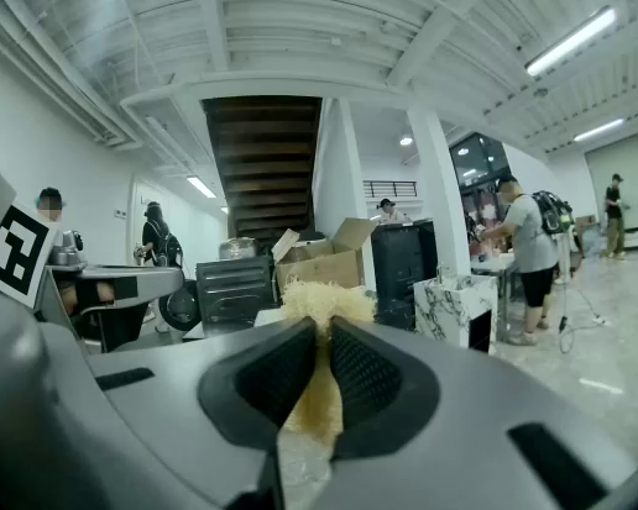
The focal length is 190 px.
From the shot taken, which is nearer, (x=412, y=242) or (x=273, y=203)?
(x=412, y=242)

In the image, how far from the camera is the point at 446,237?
1440mm

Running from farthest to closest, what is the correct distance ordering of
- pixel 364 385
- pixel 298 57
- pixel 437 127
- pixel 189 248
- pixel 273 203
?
pixel 189 248
pixel 273 203
pixel 437 127
pixel 298 57
pixel 364 385

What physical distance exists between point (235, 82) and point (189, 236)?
3139 mm

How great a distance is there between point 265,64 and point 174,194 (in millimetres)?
2958

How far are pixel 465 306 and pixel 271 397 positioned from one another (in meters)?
1.278

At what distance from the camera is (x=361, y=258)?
4.796ft

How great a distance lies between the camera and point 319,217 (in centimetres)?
260.1

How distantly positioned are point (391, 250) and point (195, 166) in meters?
3.106

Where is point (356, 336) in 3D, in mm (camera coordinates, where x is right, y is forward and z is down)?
(18, 90, 41)

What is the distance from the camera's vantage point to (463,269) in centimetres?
141.0

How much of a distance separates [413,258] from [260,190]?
6.860ft

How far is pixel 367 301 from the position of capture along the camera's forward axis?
124 mm

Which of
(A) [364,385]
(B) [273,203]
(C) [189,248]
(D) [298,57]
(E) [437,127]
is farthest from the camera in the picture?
(C) [189,248]

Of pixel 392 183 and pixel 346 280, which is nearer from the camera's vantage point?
pixel 346 280

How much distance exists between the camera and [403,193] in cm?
396.5

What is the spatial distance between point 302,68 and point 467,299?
7.039ft

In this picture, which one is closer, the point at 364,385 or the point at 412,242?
the point at 364,385

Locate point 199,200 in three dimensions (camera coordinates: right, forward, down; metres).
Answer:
(-2.625, 3.601, -1.131)

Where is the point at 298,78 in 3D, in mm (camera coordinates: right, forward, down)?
(-180, 1155, -1457)

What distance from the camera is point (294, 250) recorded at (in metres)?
1.467

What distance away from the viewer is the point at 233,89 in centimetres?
115.9

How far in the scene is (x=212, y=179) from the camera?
9.964 feet
